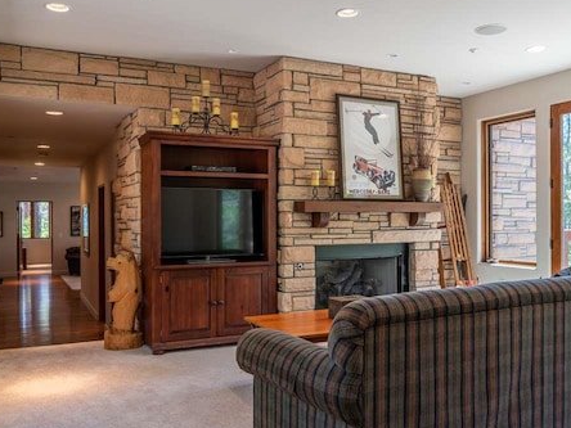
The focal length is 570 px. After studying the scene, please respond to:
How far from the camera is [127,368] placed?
15.4 feet

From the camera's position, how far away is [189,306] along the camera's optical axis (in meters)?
5.23

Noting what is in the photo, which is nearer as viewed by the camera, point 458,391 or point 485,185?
point 458,391

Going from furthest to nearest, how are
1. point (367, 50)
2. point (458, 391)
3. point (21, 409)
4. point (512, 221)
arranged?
point (512, 221), point (367, 50), point (21, 409), point (458, 391)

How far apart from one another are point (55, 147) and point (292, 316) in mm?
5560

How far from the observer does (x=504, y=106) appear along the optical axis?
6708 millimetres

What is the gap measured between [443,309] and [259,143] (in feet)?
11.8

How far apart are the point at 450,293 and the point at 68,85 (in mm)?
4367

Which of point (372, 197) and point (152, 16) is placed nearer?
point (152, 16)

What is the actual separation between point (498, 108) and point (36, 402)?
5722 millimetres

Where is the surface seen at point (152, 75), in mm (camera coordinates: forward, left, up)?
(5718, 1292, 1351)

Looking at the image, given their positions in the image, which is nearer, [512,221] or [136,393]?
[136,393]

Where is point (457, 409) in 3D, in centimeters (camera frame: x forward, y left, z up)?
(224, -69, -78)

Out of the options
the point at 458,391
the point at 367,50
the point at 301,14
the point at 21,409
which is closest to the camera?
the point at 458,391

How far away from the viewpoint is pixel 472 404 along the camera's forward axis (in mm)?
2280

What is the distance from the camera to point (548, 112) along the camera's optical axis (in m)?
6.14

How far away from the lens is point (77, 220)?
51.9 ft

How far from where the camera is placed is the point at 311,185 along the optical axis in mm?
5656

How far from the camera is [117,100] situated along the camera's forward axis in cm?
558

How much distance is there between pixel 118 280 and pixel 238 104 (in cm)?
218

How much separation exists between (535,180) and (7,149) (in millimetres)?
7367

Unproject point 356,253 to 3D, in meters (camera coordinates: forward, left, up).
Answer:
(5.97, -0.75, -0.42)

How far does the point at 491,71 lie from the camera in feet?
19.8
